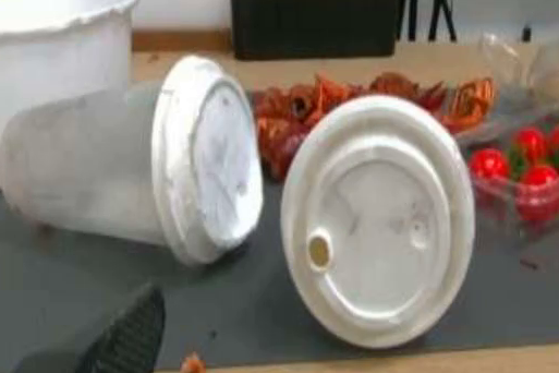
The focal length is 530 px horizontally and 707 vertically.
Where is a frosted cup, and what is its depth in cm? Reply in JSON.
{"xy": [153, 161], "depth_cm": 26.6}
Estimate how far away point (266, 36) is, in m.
0.716
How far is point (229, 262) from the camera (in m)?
0.324
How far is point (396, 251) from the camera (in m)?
0.237
